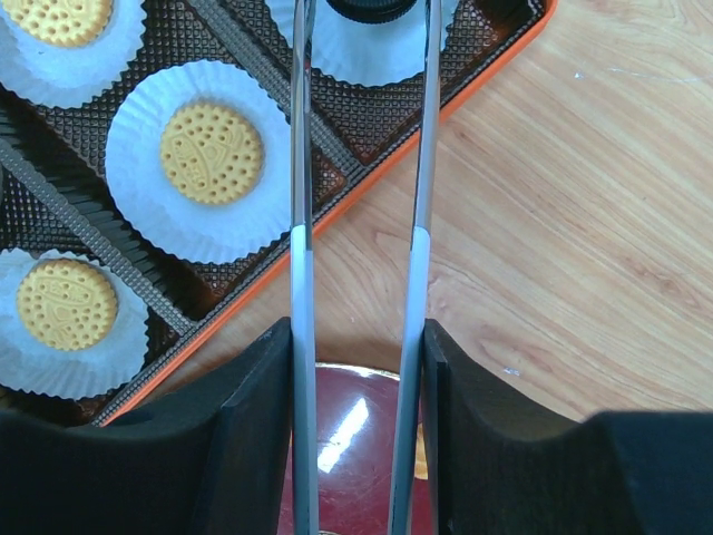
- To push the golden round cookie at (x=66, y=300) off the nearer of the photo's left and right edges, which side of it do I poke, right or left?
a) right b) left
- a
- Would shoving the golden round cookie leftward bring it closer to the middle of the picture?
a) yes b) no
- b
